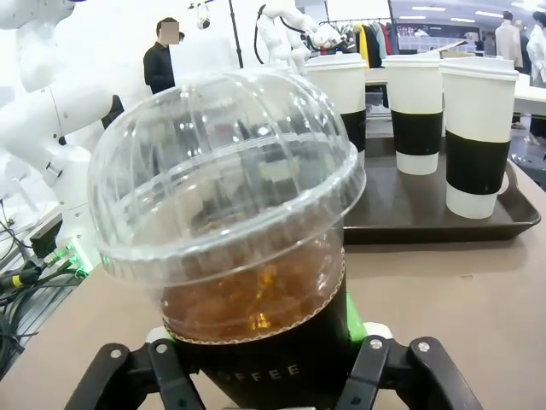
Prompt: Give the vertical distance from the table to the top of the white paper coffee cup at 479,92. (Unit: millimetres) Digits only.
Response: 171

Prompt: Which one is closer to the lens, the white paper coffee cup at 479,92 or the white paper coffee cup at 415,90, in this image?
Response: white paper coffee cup at 479,92

